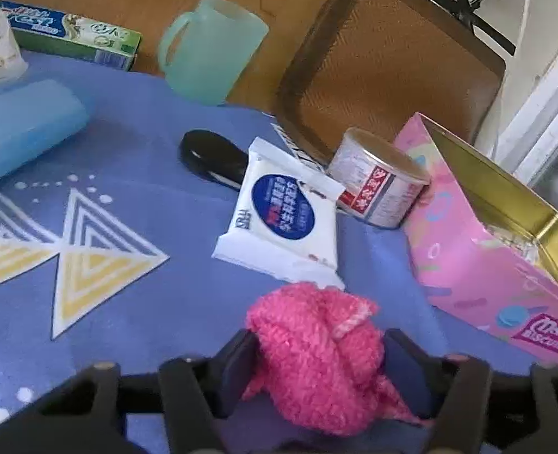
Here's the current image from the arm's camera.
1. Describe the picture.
A dark gripper is around a fuzzy pink object on a blue patterned cloth, with a packet, a can, a mug and a pink box nearby.
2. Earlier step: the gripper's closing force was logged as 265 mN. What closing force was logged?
265 mN
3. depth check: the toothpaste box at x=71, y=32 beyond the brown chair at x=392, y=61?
Nope
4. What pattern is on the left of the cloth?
It has white and yellow triangles with white dots.
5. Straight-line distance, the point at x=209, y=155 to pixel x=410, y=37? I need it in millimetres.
371
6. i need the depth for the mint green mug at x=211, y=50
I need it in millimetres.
372
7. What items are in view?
There is a fuzzy pink object, a white and blue packet, a can, a black rounded object, a mug, a pink box, a brown panel and a green and white box.
